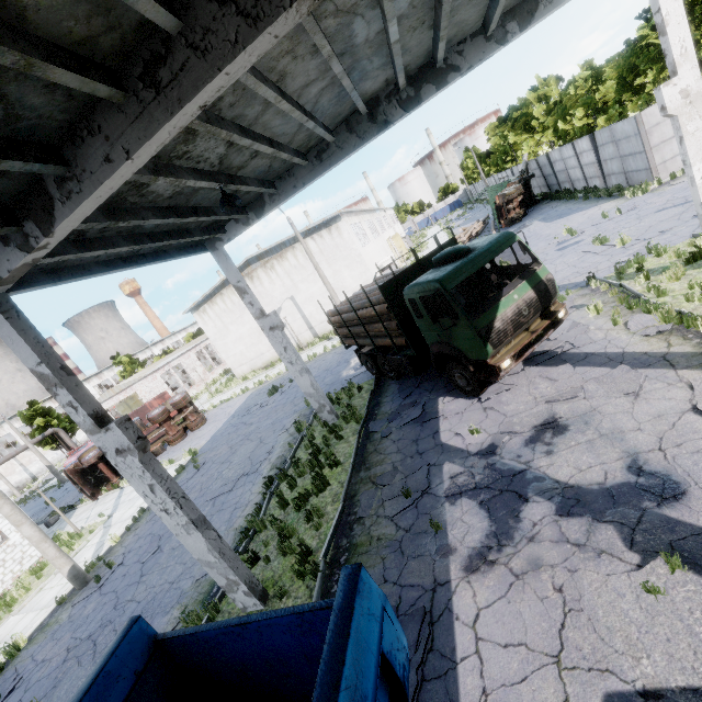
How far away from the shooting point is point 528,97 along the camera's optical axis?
3684 centimetres

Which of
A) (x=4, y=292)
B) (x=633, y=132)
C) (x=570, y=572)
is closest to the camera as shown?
(x=570, y=572)

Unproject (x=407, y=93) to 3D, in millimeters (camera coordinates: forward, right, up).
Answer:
(9312, 1499, 6824)

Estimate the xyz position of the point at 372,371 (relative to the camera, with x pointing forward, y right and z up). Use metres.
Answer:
(15.63, 0.95, -0.90)

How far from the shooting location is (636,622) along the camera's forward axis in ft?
13.4

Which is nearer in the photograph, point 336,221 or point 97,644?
point 97,644

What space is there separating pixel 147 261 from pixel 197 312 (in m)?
24.1

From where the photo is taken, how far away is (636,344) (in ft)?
27.6

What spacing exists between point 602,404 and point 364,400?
8235mm

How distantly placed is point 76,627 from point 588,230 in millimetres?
26123

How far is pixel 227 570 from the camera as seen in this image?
7066 millimetres

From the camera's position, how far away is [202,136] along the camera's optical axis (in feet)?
20.6

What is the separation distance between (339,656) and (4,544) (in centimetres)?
2443

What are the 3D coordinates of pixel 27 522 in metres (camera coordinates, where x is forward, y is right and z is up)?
(11.98, -11.03, -5.86)

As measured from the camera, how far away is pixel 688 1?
16.8 meters

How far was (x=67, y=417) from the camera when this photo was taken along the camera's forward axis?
43094 mm

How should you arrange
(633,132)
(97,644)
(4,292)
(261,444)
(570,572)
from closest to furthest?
(570,572)
(4,292)
(97,644)
(261,444)
(633,132)

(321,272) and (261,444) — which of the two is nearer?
(261,444)

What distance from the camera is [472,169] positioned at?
7712cm

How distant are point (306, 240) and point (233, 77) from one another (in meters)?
24.6

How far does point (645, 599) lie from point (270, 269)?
28740 millimetres

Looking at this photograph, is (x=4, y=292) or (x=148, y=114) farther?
(x=4, y=292)

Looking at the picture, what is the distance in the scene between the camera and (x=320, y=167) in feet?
34.0
